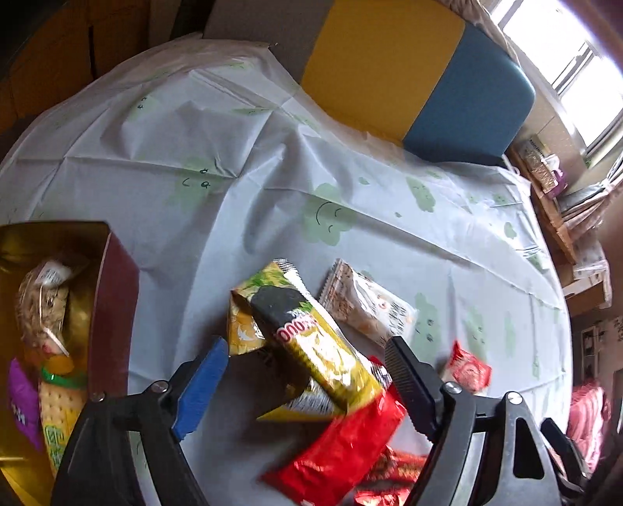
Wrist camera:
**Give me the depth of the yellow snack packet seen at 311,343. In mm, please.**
roughly 125 mm

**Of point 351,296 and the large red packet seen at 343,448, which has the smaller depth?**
the large red packet seen at 343,448

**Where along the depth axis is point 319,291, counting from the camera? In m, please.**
roughly 0.175 m

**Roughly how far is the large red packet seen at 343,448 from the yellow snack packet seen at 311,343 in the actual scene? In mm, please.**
roughly 78 mm

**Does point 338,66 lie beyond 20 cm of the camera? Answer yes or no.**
yes

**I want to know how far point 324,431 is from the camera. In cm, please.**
roughly 12.4 cm

